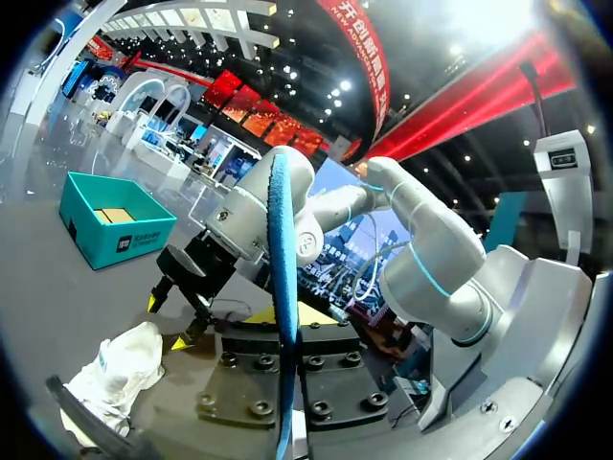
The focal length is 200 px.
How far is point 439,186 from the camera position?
594.6cm

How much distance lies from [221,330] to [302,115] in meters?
8.012

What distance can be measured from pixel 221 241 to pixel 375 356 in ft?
10.613

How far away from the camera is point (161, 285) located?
28.8cm

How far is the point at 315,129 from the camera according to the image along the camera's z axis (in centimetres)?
717.6

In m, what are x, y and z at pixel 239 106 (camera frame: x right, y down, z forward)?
(-2.218, -4.568, 6.368)

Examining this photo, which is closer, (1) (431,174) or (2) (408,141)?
(2) (408,141)

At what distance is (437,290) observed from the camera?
0.252 m

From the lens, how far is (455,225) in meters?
0.243

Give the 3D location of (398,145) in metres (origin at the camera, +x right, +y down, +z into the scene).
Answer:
(2.658, -2.240, 4.621)

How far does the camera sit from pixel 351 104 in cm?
495.3

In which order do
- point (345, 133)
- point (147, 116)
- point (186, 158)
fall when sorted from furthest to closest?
point (345, 133) > point (186, 158) > point (147, 116)

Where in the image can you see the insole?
[280, 288]

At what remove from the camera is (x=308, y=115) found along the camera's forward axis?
6.835 metres

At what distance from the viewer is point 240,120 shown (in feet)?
21.384

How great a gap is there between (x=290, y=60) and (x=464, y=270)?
21.091ft

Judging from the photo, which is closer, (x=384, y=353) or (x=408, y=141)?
(x=384, y=353)

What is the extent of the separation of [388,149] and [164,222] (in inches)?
233.86
